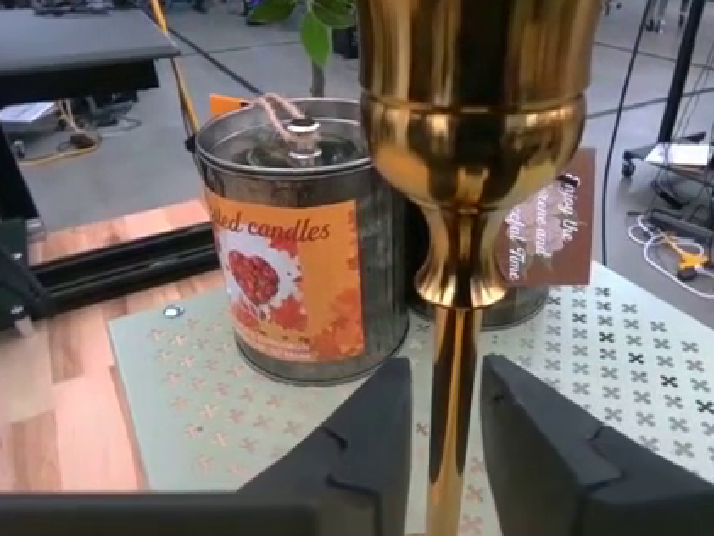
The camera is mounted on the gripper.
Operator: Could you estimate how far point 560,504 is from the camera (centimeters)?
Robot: 6.7 centimeters, roughly.
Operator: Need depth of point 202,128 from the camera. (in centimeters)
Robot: Looks like 20.7 centimeters.
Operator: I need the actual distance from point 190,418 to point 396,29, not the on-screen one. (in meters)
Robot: About 0.181 meters apart.
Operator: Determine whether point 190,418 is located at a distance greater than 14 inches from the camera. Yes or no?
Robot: no
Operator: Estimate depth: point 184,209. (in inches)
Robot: It's about 28.0 inches away.
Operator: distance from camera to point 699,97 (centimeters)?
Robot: That's 319.5 centimeters.
